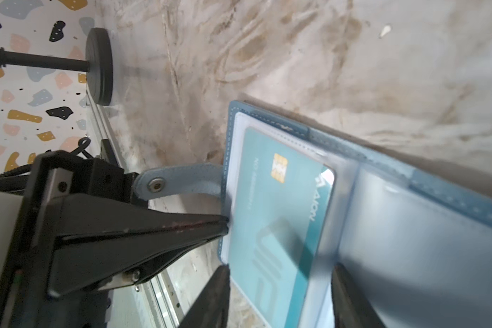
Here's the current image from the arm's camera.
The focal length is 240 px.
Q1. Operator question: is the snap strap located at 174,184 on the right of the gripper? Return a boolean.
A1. false

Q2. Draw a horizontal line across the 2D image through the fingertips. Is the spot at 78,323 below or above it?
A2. below

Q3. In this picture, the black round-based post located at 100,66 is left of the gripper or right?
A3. left

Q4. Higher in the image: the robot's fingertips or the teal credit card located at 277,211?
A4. the teal credit card located at 277,211

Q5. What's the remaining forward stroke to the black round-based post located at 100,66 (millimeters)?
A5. 294 millimeters

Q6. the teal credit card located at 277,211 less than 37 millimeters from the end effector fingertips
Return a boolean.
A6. true

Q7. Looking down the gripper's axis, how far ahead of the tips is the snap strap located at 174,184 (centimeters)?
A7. 5.7 centimeters

